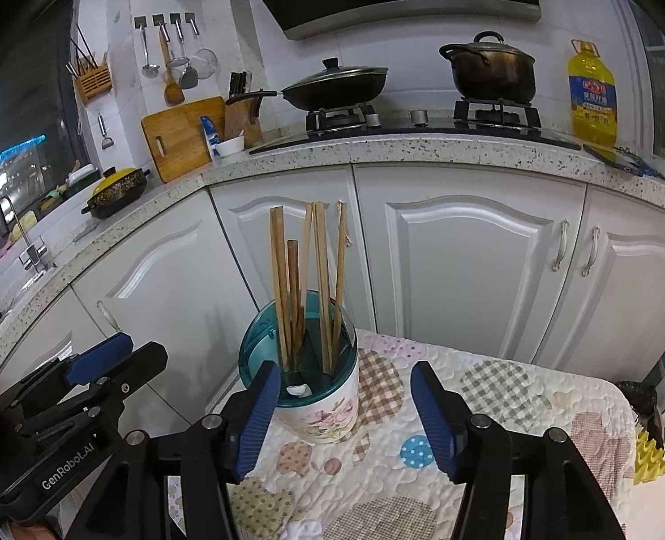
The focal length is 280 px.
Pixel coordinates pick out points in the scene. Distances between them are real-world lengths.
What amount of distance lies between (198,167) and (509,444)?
1.09 metres

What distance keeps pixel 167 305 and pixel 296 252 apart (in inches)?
22.06

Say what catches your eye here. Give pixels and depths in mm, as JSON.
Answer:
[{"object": "chopsticks", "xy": [323, 286], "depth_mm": 277}, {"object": "quilted cloth", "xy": [527, 399], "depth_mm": 254}, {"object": "speckled countertop", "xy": [428, 152], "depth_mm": 405}]

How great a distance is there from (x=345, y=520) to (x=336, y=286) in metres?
0.24

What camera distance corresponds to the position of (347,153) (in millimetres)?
473

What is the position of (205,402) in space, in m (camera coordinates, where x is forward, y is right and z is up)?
(0.771, -0.428, -0.430)

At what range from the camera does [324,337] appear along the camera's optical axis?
0.943ft

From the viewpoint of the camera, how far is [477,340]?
603 mm

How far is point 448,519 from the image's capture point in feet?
0.55

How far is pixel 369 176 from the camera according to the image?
507mm

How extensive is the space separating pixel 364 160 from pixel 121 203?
0.83 m

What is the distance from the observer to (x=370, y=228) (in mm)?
576

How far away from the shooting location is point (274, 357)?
0.983 feet

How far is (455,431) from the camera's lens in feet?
0.23

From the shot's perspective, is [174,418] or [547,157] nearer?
[547,157]

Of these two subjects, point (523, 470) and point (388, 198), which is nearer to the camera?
point (523, 470)

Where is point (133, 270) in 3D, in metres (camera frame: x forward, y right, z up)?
(0.551, -0.488, 0.013)
